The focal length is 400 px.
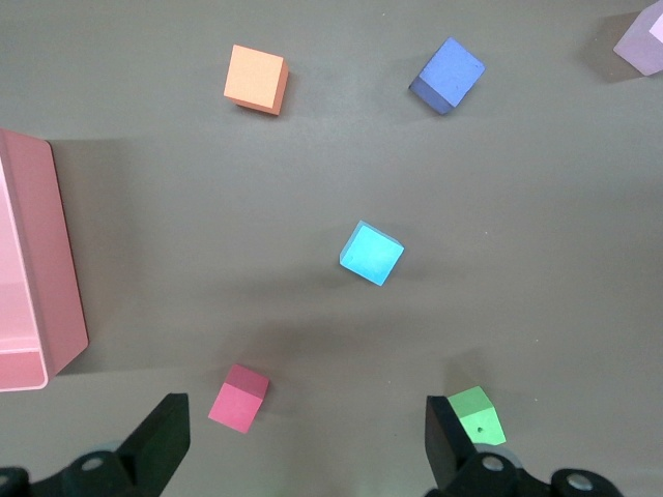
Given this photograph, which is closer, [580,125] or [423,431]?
[580,125]

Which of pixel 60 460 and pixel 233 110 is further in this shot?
pixel 60 460

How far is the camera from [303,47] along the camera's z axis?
52.7 centimetres

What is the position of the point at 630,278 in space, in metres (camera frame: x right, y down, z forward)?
(0.437, 0.037, 0.589)

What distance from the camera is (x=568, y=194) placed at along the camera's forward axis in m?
0.57

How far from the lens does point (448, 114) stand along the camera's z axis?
0.55 metres

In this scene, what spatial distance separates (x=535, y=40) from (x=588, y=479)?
58.8 cm

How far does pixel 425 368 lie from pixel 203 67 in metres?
0.53

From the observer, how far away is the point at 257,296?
1.922 ft

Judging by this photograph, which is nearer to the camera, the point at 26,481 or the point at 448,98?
the point at 26,481

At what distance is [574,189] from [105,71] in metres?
0.66

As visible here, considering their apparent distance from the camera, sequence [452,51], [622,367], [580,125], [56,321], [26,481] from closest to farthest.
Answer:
[26,481]
[452,51]
[56,321]
[580,125]
[622,367]

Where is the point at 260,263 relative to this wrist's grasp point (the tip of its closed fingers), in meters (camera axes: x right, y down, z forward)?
(-0.096, -0.047, 0.413)

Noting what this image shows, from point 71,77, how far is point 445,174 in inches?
20.48

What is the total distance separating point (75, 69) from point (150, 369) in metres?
0.43

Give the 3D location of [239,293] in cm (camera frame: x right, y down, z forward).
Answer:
(-13.8, 5.9, 58.4)

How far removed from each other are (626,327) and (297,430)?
0.53 metres

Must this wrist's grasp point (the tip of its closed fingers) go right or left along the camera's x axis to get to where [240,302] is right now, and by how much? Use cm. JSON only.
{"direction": "left", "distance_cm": 12.7}

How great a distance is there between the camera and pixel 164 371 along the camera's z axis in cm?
60.4

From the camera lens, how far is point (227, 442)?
24.67 inches

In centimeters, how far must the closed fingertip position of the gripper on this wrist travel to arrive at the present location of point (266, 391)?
48.1

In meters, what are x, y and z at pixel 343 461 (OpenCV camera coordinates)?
(0.014, 0.331, 0.635)

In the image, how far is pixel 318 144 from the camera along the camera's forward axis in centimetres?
54.9

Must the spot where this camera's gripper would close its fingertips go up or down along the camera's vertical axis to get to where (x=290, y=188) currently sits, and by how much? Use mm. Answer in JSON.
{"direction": "up", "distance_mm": 151}

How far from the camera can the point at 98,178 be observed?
552 millimetres

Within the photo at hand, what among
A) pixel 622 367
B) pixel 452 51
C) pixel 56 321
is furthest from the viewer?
pixel 622 367

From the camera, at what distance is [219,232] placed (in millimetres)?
568
